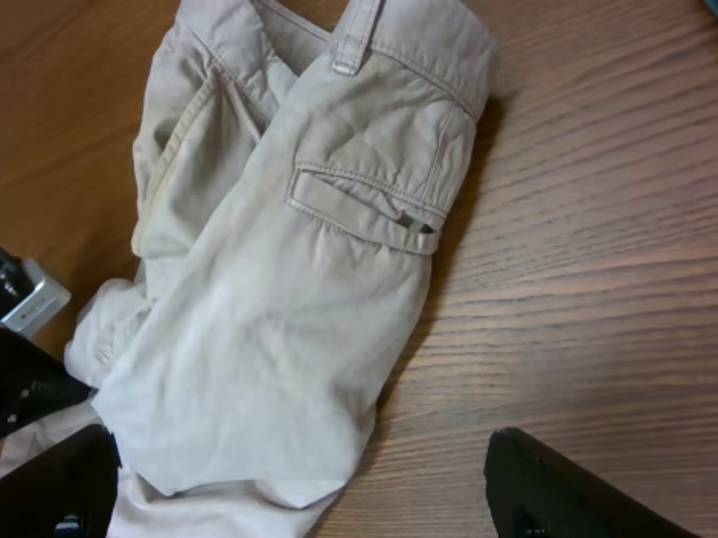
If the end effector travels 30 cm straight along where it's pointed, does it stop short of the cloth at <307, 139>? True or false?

False

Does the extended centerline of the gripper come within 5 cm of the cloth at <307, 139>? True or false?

True

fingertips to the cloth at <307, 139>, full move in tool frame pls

0.2 cm right, 3.3 cm up, 15.5 cm forward

